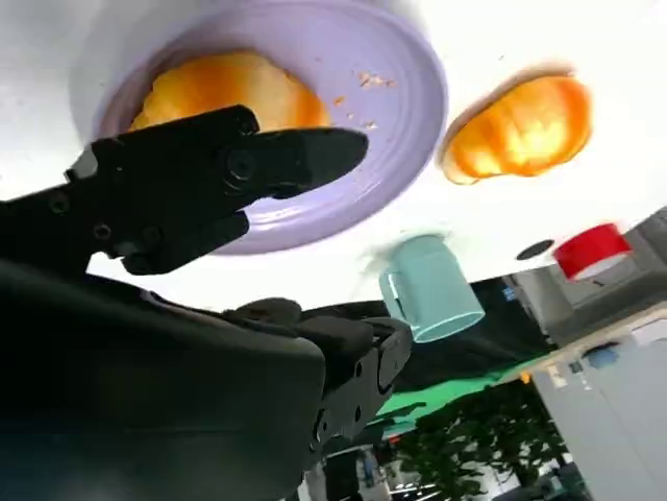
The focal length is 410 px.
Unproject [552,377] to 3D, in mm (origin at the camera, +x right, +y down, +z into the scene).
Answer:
(1212, 679, 2243)

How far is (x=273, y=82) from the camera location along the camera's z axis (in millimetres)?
200

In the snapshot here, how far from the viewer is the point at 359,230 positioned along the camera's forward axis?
15.37 inches

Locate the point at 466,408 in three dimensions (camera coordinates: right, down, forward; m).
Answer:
(1.308, 1.520, 4.014)

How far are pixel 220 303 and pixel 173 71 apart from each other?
275mm

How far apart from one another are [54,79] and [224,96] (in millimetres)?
73

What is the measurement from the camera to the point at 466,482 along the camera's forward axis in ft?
12.64

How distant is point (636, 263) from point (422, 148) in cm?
208.6

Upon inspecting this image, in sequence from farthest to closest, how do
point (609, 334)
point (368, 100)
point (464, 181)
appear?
point (609, 334) > point (464, 181) > point (368, 100)

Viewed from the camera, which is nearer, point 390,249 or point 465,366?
point 390,249

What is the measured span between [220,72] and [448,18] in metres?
0.13

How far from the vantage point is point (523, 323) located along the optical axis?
1.02 m

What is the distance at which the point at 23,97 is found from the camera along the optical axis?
0.18m

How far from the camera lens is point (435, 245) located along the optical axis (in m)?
0.45

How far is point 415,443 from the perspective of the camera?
4029mm

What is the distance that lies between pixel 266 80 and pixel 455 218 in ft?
0.96

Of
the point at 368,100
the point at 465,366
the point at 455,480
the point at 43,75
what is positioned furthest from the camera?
the point at 455,480

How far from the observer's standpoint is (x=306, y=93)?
21.7cm

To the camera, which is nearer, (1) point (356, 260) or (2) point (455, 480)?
(1) point (356, 260)

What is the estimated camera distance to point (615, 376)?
1992 mm

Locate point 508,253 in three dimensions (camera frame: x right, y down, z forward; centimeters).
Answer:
(25.3, -0.2, 59.1)

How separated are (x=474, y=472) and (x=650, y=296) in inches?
111.25

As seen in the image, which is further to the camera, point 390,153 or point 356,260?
point 356,260
